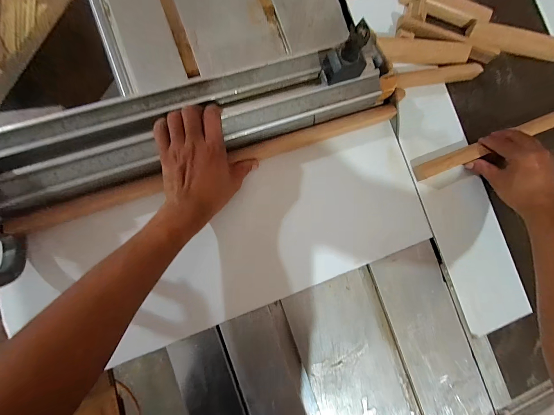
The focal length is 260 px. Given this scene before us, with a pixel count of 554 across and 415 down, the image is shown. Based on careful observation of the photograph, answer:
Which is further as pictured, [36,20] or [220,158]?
[36,20]

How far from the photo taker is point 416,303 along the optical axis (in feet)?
1.323

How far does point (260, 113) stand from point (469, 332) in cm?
47.1

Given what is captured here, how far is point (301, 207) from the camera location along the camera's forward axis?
0.402m

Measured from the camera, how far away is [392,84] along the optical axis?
1.230 ft

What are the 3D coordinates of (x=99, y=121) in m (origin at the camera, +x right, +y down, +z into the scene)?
(-0.212, -0.102, 0.326)

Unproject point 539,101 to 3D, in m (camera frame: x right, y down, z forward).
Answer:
(0.485, -0.195, 0.466)

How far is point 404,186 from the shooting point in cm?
41.4

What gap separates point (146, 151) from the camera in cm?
34.2

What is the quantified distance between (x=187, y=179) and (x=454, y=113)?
1.470 feet

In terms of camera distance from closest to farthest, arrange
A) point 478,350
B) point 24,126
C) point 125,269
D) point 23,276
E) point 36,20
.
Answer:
point 125,269
point 24,126
point 23,276
point 478,350
point 36,20

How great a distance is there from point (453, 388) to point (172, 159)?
53.1 cm

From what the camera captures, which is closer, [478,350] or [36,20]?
[478,350]

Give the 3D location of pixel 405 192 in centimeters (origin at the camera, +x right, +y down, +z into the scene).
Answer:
(20.9, -2.3, 41.4)

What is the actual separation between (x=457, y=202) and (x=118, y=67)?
1.952 feet

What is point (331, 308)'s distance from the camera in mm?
391

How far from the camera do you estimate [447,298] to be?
408mm

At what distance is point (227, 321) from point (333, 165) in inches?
11.02

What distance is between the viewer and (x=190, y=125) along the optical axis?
1.027 feet

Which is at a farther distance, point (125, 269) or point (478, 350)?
point (478, 350)

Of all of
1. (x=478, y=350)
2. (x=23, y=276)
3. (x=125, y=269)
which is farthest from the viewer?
(x=478, y=350)

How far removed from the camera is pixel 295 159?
0.400 meters

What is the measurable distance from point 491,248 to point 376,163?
252 millimetres
